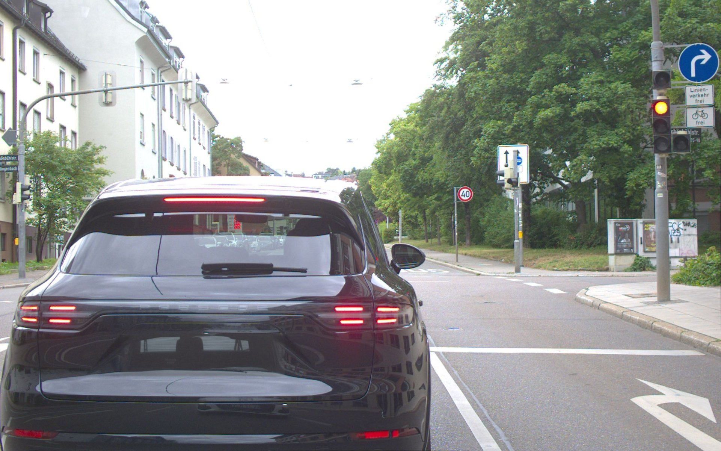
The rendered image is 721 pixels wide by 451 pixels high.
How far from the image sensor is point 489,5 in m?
46.0

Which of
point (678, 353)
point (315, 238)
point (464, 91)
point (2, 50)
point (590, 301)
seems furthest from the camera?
point (464, 91)

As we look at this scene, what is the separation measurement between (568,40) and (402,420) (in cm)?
3976

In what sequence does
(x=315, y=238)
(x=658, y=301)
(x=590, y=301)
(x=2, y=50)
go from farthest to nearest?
(x=2, y=50) > (x=590, y=301) > (x=658, y=301) > (x=315, y=238)

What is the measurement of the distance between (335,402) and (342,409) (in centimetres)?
19

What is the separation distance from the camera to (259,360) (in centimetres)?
542

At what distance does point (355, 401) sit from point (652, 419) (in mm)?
4758

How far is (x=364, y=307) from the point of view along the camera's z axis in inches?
213

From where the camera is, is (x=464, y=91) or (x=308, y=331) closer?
(x=308, y=331)

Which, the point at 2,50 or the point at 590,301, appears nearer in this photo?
the point at 590,301

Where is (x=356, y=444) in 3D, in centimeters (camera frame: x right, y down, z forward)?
(-1, 92, 533)

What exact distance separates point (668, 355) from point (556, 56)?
30624 mm

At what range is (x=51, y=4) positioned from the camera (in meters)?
63.3

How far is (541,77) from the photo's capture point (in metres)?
43.5

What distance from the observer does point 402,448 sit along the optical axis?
541 cm

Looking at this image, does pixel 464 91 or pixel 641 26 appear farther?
pixel 464 91

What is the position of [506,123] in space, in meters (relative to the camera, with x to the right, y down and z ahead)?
(5.04, -3.29, 43.59)

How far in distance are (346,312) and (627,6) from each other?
40.0 m

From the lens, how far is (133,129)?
6837cm

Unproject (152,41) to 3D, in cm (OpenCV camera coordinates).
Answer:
(-1106, -959, 6911)

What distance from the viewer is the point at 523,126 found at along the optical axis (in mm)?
43100

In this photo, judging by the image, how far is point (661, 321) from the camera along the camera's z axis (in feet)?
55.4

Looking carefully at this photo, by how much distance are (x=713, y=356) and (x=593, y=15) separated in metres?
34.0
